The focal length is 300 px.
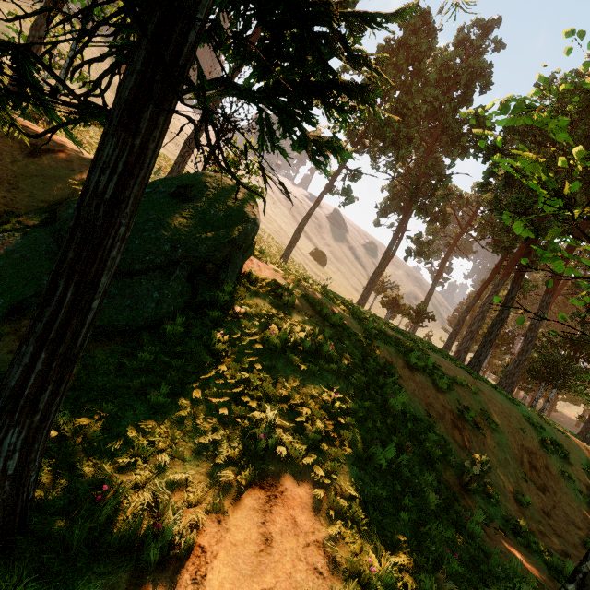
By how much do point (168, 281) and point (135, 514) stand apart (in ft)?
13.6

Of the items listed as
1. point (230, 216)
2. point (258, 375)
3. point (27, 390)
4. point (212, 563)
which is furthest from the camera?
point (230, 216)

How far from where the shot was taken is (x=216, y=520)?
3.53m

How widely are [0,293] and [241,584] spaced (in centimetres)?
584

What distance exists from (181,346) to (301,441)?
2883mm

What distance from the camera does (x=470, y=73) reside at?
27359mm

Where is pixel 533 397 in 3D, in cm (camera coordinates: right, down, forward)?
(3471, 1497, 4297)

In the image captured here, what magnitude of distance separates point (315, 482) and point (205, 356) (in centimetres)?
298

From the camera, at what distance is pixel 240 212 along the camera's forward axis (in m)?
7.72

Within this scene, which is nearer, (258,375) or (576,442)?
(258,375)

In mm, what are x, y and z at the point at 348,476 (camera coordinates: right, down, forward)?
(835, 2852, 4645)

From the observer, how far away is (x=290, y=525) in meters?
3.71

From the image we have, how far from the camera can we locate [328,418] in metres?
5.38

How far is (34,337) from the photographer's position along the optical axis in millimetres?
2379

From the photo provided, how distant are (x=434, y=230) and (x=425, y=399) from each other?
133ft

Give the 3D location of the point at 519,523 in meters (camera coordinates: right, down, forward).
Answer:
(6.32, 6.42, 8.30)

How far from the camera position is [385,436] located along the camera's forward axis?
621 centimetres

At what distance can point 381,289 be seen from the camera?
169 ft

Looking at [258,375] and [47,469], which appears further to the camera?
[258,375]

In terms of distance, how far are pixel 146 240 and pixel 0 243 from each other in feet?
8.68

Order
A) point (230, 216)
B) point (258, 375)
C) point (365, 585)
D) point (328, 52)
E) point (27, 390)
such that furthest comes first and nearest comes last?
point (230, 216) → point (258, 375) → point (328, 52) → point (365, 585) → point (27, 390)

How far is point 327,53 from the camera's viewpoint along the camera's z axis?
4.66m

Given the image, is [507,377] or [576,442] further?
[507,377]
